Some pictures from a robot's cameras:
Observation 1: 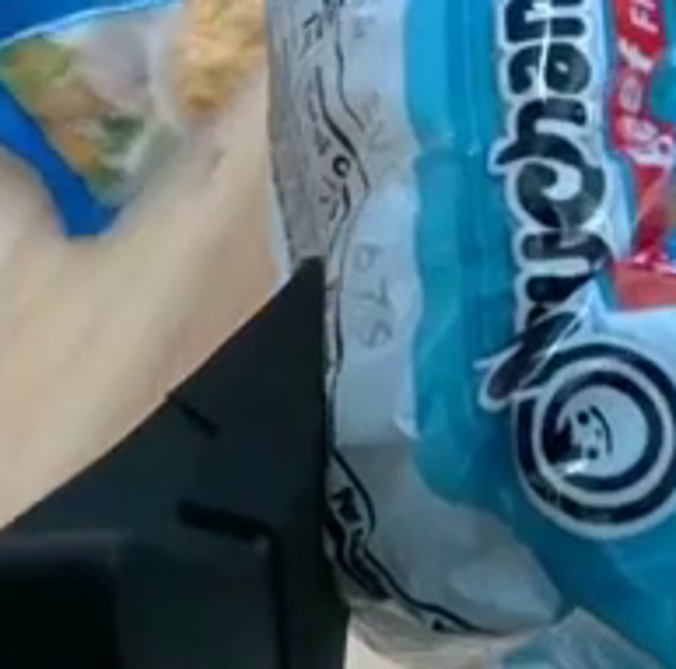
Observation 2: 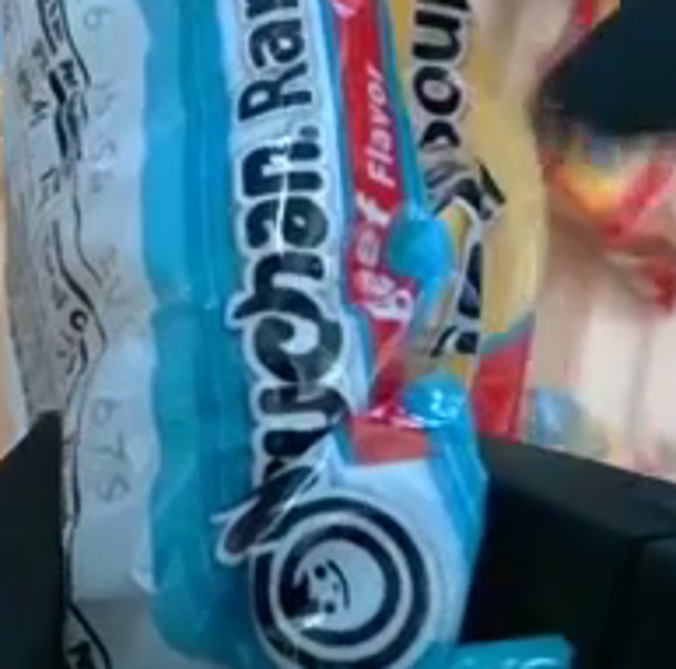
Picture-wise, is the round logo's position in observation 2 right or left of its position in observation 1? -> Left
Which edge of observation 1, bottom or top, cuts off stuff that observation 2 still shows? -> Top
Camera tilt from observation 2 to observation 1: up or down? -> Down
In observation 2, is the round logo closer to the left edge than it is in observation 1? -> Yes
